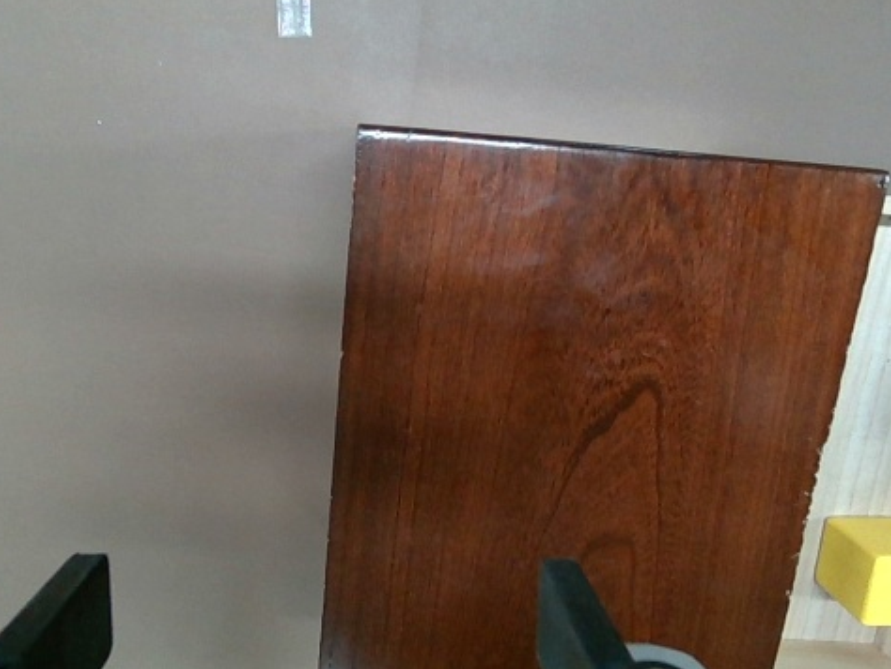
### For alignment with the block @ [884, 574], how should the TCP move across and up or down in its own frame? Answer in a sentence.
To center the block @ [884, 574] on the tool axis, the gripper moves 0.327 m right and 0.131 m down.

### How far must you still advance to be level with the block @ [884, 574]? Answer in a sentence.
Measured along the approach axis, the fingertips are short of the block @ [884, 574] by 0.272 m.

